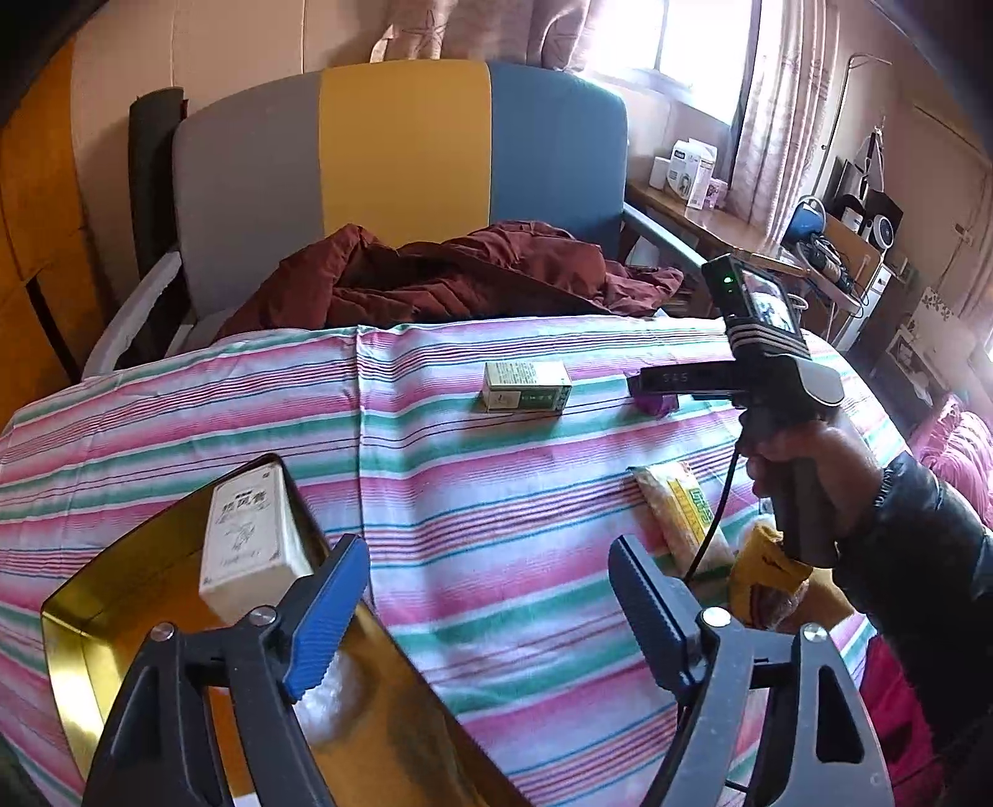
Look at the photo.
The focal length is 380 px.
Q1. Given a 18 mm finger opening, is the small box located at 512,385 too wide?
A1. Yes

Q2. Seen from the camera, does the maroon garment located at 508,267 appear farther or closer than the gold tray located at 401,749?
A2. Farther

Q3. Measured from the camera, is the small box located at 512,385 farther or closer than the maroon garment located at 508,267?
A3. Closer

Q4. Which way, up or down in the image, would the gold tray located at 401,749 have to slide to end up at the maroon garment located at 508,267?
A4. Up

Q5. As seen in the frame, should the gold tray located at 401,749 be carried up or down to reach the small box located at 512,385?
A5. Up

